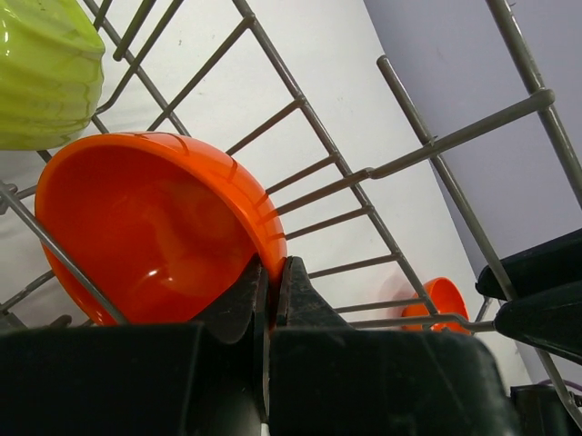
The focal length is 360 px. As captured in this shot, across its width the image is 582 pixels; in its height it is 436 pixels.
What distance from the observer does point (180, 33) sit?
1.055 ft

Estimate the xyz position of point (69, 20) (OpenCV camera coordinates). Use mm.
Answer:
(-89, -81, 140)

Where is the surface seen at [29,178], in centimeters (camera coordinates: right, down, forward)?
(-15.5, -2.6, 20.6)

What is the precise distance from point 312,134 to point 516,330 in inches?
12.85

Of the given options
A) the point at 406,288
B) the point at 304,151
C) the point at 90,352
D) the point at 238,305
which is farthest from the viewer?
the point at 406,288

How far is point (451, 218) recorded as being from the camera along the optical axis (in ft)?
2.166

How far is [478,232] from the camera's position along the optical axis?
5.62 inches

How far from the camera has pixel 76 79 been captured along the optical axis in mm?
145

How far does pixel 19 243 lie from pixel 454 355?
23.1cm

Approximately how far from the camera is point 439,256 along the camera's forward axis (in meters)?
0.580

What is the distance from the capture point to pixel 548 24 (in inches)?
21.60

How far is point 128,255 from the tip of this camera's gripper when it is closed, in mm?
78

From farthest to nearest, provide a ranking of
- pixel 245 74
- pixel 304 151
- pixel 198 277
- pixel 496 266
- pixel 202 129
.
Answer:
pixel 304 151 > pixel 245 74 > pixel 202 129 > pixel 198 277 > pixel 496 266

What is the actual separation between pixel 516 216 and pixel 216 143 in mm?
594

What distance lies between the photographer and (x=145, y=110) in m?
0.275

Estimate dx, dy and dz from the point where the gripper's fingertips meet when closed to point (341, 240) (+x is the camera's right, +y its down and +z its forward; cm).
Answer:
(6.0, 0.3, 25.3)

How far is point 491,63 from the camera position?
1.994 feet

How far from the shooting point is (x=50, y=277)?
0.652 feet

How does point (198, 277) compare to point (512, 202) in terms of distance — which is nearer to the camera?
point (198, 277)

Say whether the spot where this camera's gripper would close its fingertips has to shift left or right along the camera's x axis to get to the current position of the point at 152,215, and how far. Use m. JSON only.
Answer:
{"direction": "left", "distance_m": 0.062}

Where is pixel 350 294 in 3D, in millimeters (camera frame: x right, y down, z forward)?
(61, 77, 381)

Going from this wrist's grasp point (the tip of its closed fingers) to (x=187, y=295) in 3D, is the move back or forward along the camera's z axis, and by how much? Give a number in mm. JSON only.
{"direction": "forward", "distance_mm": 30}

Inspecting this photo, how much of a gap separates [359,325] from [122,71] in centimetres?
30.8

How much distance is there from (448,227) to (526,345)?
310mm

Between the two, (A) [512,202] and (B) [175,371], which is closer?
(B) [175,371]

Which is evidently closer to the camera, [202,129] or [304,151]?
[202,129]

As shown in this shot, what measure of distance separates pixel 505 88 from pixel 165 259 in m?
0.656
